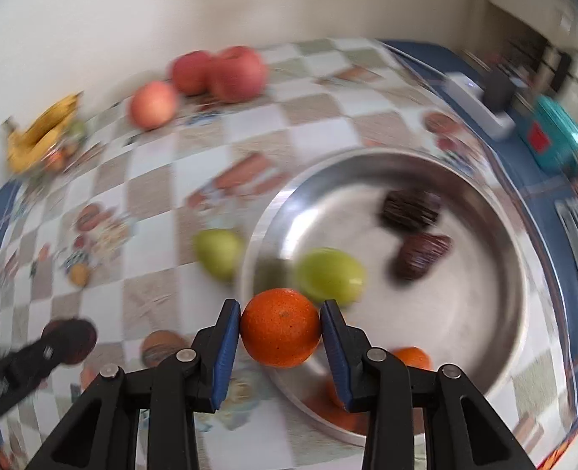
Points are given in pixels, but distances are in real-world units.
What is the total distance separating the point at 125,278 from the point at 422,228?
270mm

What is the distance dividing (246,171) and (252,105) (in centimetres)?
11.5

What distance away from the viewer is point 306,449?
13.9 cm

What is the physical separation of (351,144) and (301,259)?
134 mm

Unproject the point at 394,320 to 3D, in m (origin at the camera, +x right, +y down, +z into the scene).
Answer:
(0.080, 0.064, 0.177)

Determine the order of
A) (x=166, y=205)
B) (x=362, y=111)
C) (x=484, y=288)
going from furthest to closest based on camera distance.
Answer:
(x=362, y=111) → (x=166, y=205) → (x=484, y=288)

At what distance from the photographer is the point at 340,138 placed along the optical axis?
0.248 meters

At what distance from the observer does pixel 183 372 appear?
0.064 metres

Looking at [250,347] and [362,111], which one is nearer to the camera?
[250,347]

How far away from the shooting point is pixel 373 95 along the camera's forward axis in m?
0.277

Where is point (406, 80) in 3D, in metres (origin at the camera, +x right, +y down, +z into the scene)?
(0.176, -0.229, 0.306)

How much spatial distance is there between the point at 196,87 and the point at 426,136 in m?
0.310

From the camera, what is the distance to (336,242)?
209mm

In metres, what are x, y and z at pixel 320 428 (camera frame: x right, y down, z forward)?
(0.020, 0.115, 0.122)

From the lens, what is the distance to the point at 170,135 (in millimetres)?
286

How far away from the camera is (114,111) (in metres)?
0.359

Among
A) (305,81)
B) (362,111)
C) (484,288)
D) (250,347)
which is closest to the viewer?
(250,347)

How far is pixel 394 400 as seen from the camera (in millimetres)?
54

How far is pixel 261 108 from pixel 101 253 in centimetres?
25.0

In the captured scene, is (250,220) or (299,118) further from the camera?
(299,118)

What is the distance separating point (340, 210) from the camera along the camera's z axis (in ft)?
0.717

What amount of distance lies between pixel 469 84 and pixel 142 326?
0.501 m

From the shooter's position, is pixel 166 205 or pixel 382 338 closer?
pixel 382 338
